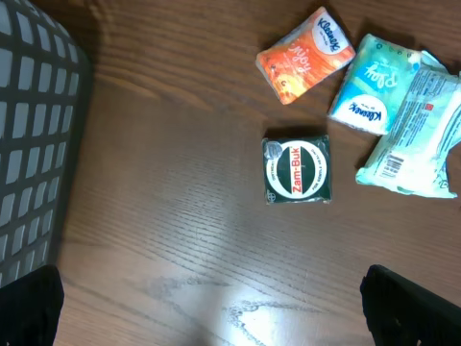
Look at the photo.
offset from gripper axis to the orange Kleenex pack near x=314, y=52: right by 9.1 cm, up by 4.8 cm
left or right from the gripper to the white-green wipes pack near x=448, y=105: right
gripper advance to level with the orange Kleenex pack near x=314, y=52: 21.6 cm
the white-green wipes pack near x=448, y=105 forward distance from tips along the tool axis: 18.1 cm
the white-green wipes pack near x=448, y=105 up/down from approach axis (gripper frame): up by 1.1 cm
the square green ointment tin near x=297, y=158 along-axis offset from fingertips: 19.9 cm
